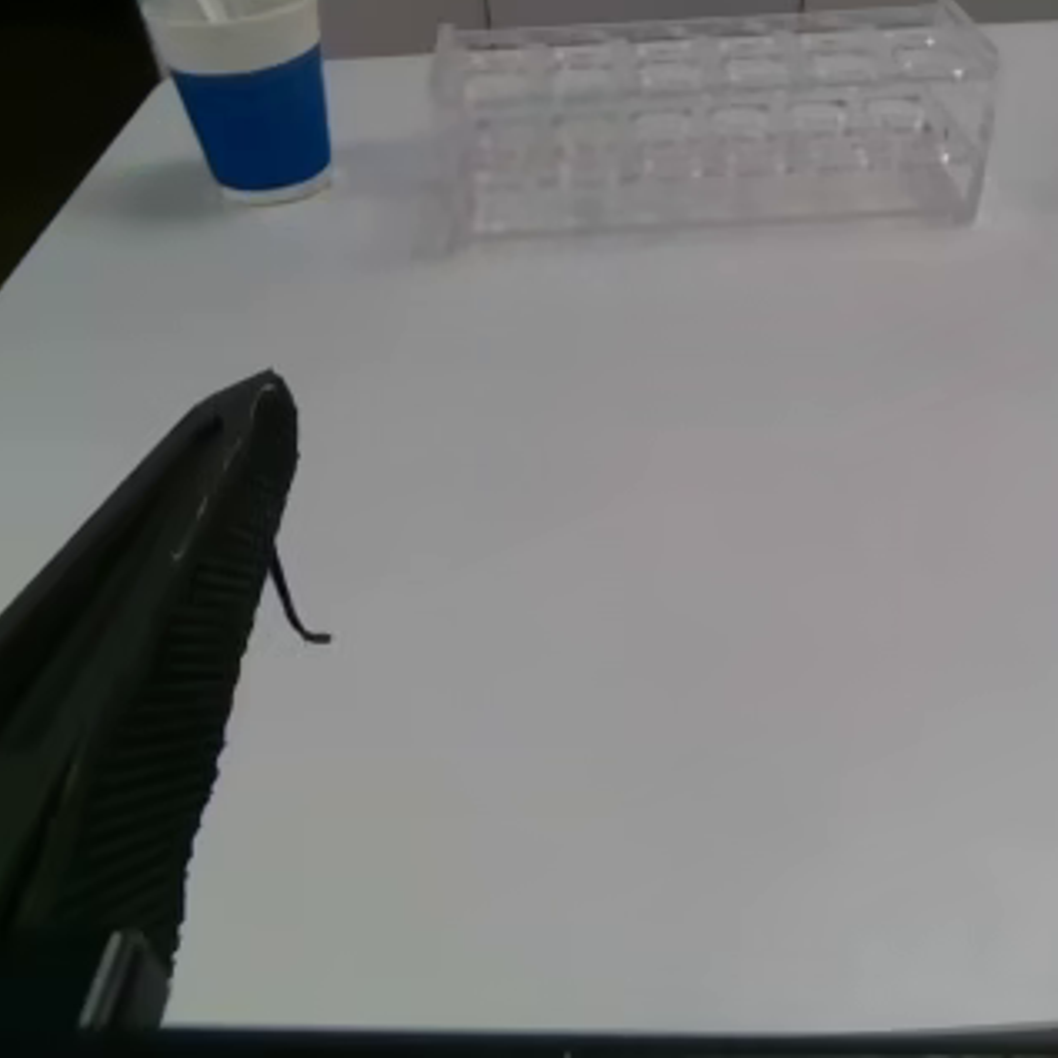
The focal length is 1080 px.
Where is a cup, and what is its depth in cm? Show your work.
Location: (228, 18)
Edges: (167, 72), (316, 11)
Span in the image = √((316 − 167)² + (72 − 11)²) = 161 px
Physical span ≈ 7.2 cm
Depth = focal length × physical span ÷ span in the image = 1080 × 7.2 ÷ 161 = 48.3 cm
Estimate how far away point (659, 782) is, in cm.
27.6
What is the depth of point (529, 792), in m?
0.276
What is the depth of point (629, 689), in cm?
29.8
